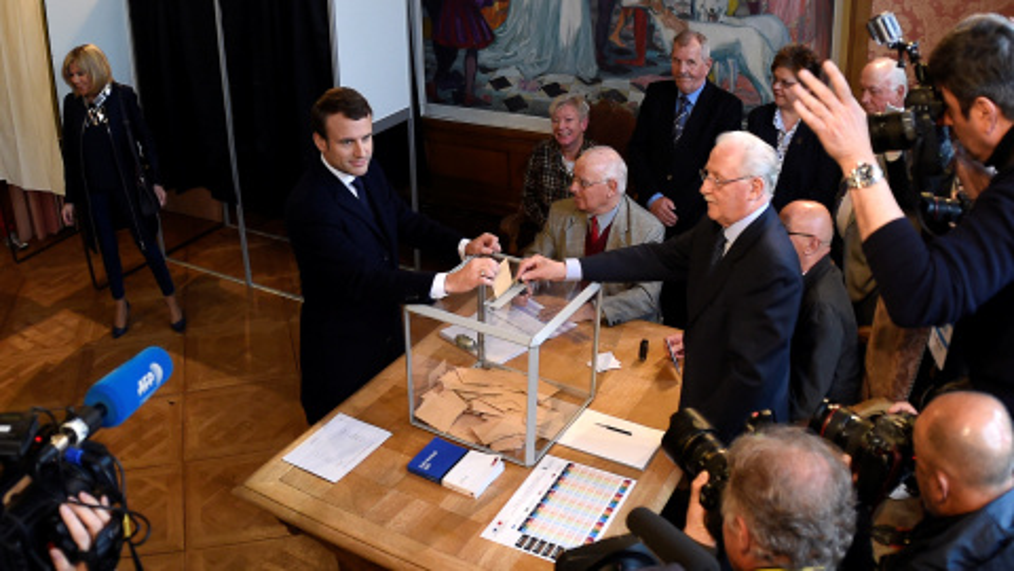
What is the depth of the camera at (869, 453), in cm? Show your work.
Endpoints: (873, 413), (873, 508)
Actual size ≈ 21.0 cm
Size in pixels = 508 − 413 = 95 px
Focal length ≈ 990 px
Depth = focal length × actual size / size in pixels = 990 × 21.0 / 95 = 218.8 cm
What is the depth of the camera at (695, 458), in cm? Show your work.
Endpoints: (682, 409), (718, 511)
Actual size ≈ 25.0 cm
Size in pixels = √((718 − 682)² + (511 − 409)²) = 108 px
Depth = focal length × actual size / size in pixels = 990 × 25.0 / 108 = 229.2 cm
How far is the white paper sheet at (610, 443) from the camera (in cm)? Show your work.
Endpoints: (570, 425), (656, 452)
Actual size ≈ 27.3 cm
Size in pixels = √((656 − 570)² + (452 − 425)²) = 90 px
Depth = focal length × actual size / size in pixels = 990 × 27.3 / 90 = 300.3 cm
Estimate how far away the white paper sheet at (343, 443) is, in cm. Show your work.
Endpoints: (282, 458), (391, 433)
Actual size ≈ 33.2 cm
Size in pixels = √((391 − 282)² + (458 − 433)²) = 112 px
Depth = focal length × actual size / size in pixels = 990 × 33.2 / 112 = 293.5 cm
